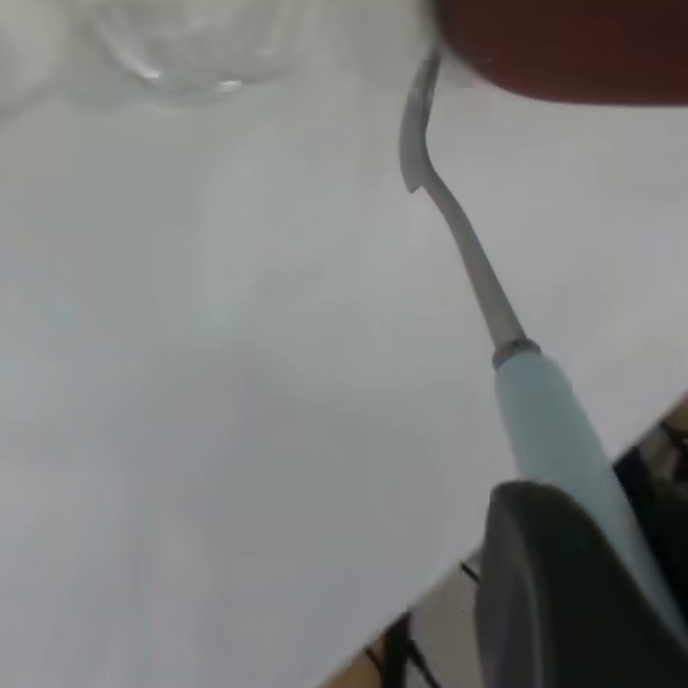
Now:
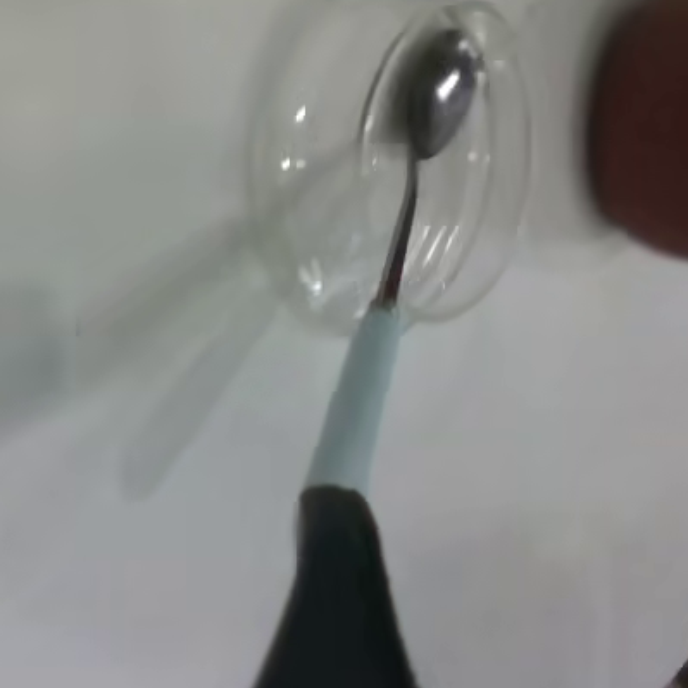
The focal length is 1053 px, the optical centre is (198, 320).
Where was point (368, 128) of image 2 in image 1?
out of view
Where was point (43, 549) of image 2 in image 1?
out of view
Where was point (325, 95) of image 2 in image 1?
out of view
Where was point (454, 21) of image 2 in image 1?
out of view
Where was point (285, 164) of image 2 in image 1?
out of view
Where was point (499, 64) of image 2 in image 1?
out of view
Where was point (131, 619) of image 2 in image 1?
out of view
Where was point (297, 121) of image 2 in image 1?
out of view
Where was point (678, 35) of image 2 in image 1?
out of view
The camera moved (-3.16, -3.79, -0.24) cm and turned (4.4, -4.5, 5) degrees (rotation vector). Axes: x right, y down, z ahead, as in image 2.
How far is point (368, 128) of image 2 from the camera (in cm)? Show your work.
Match in image 1: out of view, so can't triangulate
Estimated depth ≈ 25.7 cm
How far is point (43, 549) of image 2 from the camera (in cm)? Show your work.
Match in image 1: out of view, so can't triangulate
Estimated depth ≈ 21.1 cm
